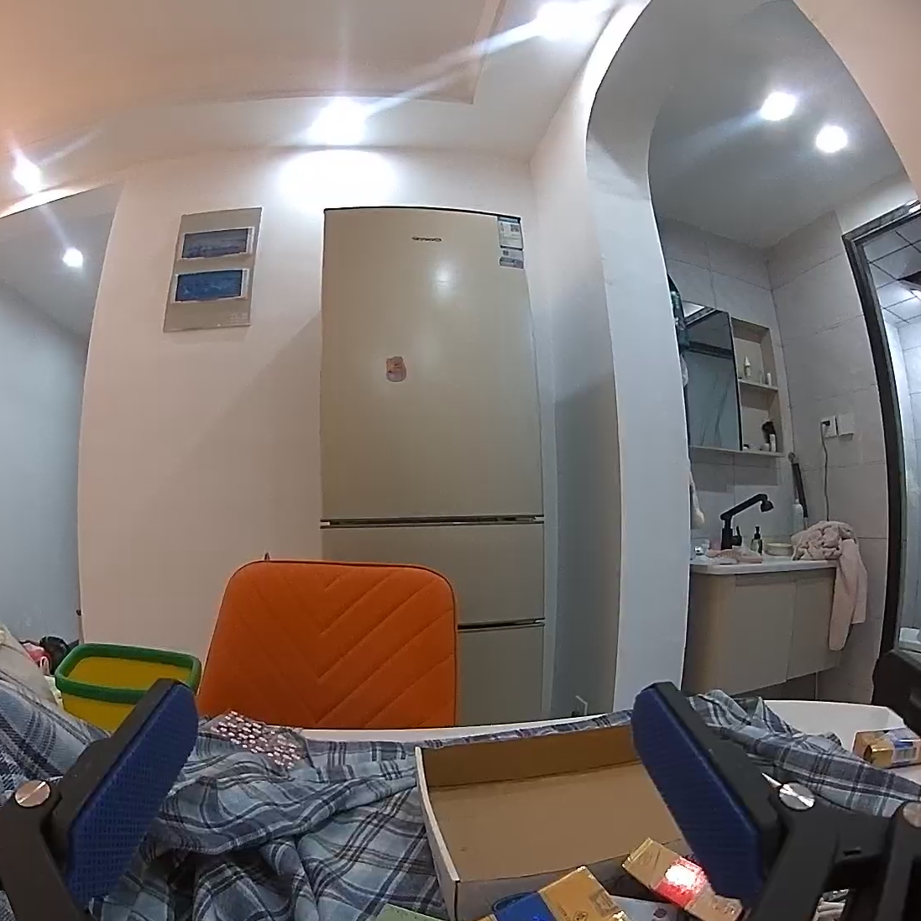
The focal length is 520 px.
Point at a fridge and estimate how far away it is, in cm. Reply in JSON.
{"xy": [429, 380], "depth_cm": 116.6}
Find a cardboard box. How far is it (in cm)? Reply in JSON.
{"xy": [518, 812], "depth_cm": 35.2}
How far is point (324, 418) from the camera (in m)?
1.142
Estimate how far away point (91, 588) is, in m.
1.568
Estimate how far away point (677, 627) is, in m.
1.325
